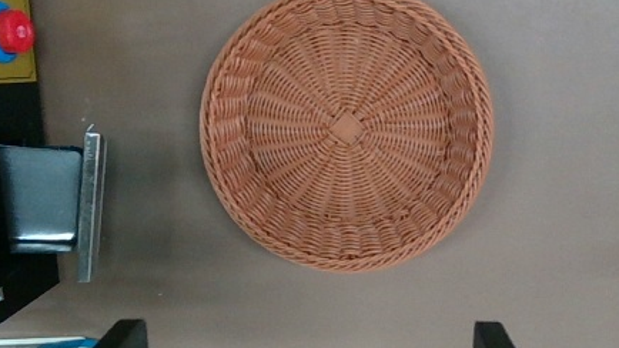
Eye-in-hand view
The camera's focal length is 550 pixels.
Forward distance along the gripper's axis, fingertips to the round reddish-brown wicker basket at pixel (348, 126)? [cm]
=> 43.5
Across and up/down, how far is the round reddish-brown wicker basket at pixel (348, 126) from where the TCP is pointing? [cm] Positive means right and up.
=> (0.7, 0.9)
